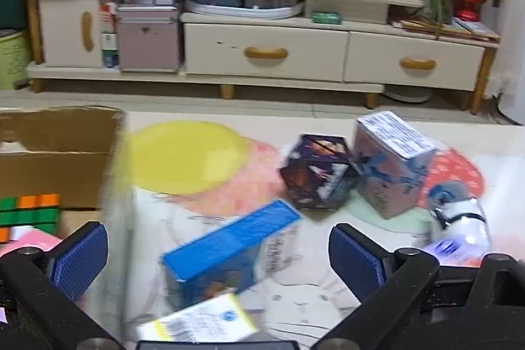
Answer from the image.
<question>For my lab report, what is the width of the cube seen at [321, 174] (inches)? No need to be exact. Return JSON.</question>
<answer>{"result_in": 3}</answer>
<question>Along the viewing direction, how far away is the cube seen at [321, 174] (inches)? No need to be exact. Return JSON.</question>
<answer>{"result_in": 13}</answer>
